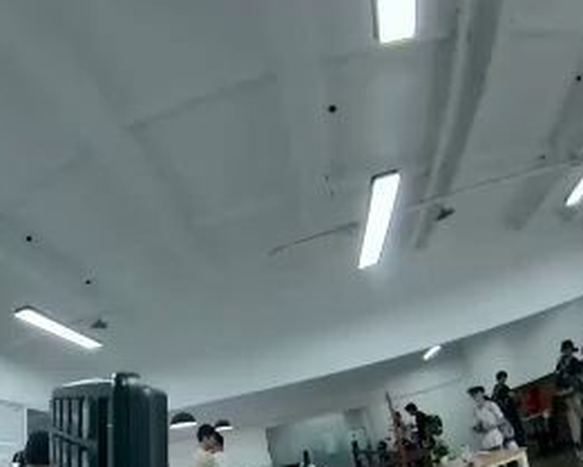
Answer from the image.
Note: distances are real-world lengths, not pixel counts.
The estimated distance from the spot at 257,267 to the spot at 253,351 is 1.05 m.
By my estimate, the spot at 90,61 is 1.87 m from the camera.
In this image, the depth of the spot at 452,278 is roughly 4.51 m.
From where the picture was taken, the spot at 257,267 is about 4.30 m away.
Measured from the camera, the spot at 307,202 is 3.66 m away.
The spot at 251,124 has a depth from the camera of 2.74 m.
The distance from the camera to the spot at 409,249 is 4.72 m.
